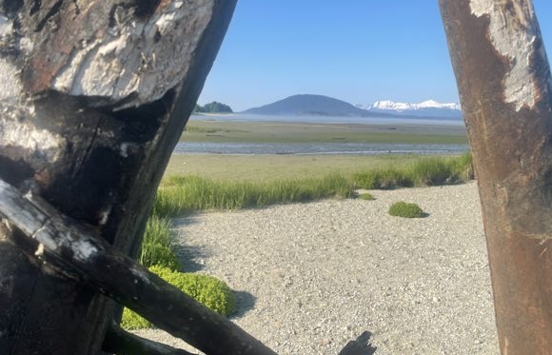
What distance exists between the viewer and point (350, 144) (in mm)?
56411

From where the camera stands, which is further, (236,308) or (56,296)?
(236,308)

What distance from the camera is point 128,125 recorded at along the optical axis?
1.26m

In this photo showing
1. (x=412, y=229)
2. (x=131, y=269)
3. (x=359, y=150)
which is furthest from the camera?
(x=359, y=150)

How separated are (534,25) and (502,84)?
6.2 inches

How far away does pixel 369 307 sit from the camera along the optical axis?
30.6ft

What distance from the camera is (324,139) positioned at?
2447 inches

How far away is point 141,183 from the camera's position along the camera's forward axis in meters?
1.30

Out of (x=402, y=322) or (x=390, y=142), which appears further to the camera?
(x=390, y=142)

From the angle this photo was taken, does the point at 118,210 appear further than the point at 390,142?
No

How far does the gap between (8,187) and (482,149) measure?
1014 millimetres

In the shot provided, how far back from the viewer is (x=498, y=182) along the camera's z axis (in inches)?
60.1

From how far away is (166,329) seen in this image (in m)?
1.31

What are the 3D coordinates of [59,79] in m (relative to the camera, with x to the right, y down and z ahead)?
(-0.40, -0.18, 1.23)

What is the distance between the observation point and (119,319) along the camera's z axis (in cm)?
183

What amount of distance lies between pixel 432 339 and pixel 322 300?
2.00m

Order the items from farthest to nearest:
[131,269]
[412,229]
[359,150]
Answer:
1. [359,150]
2. [412,229]
3. [131,269]

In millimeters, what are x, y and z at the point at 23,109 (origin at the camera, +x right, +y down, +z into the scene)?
(-466, -125, 1239)

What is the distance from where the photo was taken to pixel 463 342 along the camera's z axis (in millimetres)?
8027

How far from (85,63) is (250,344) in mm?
655

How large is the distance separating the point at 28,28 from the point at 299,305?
838 centimetres

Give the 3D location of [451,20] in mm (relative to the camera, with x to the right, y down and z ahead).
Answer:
(404, -362, 1567)

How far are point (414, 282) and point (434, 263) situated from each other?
157 cm
